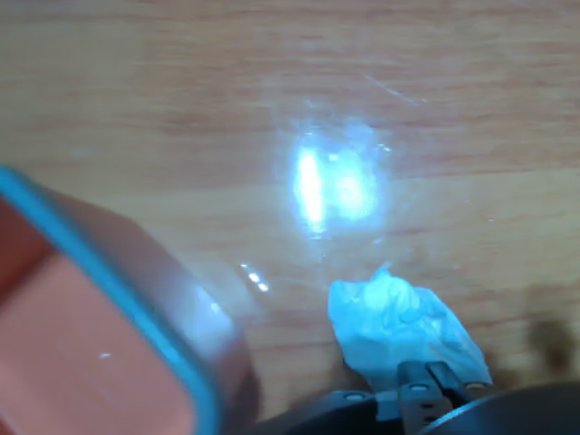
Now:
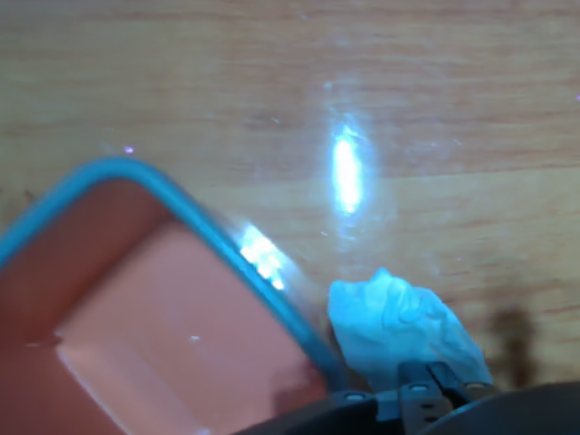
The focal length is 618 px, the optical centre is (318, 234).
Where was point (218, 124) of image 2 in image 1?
[135, 129]
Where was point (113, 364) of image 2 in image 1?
[21, 382]
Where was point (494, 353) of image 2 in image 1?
hidden
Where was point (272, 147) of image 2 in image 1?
[191, 153]
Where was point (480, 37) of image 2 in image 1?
[409, 37]
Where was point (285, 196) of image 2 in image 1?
[205, 205]
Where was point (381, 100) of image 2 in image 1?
[306, 104]
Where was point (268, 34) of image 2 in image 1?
[187, 35]
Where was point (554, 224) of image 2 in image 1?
[488, 233]
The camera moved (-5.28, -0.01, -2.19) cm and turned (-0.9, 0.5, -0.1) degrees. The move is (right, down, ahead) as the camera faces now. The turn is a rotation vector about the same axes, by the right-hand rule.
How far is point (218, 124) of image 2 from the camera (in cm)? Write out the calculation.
In image 1: (135, 129)
Lens distortion: small
Without the rotation = (135, 129) rotated by (0.9, -0.5, 0.1) degrees = (129, 118)
Parallax in x = 129 - 218 = -89 px
Pixels from centre = 129 - 318 = -189 px
Depth = (focal length × move right - pixels from centre × move ahead) / parallax = (618 × (-5.28) - (-189) × (-2.19)) / (-89) = (-3263.04 - 413.91) / (-89) = -3676.95 / (-89) = 41.3 cm
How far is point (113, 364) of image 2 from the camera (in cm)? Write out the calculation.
In image 1: (21, 382)
Lens distortion: small
Without the rotation = (21, 382) rotated by (0.9, -0.5, 0.1) degrees = (15, 372)
Parallax in x = 15 - 113 = -98 px
Pixels from centre = 15 - 318 = -303 px
Depth = (focal length × move right - pixels from centre × move ahead) / parallax = (618 × (-5.28) - (-303) × (-2.19)) / (-98) = (-3263.04 - 663.57) / (-98) = -3926.61 / (-98) = 40.1 cm
